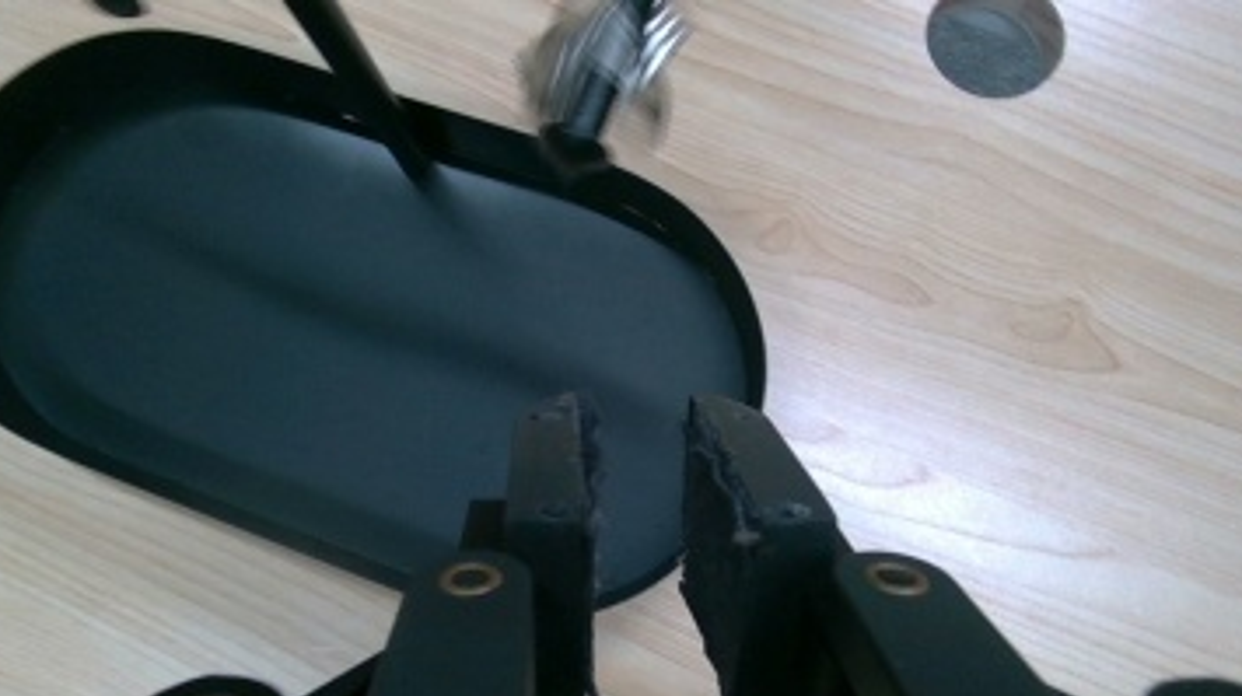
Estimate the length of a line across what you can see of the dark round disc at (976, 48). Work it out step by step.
True size ≈ 4.7 cm
Edges: (928, 48), (1061, 48)
Size in the image = 1061 - 928 = 133 px
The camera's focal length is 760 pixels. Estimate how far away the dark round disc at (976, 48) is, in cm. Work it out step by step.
Distance from the camera = focal length · true size / size in the image = 760 · 4.7 / 133 = 26.9 cm
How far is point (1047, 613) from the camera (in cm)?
24.6
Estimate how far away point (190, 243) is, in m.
0.279
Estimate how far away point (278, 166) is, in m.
0.280
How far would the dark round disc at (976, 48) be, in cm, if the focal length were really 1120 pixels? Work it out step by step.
Distance from the camera = focal length · true size / size in the image = 1120 · 4.7 / 133 = 39.6 cm
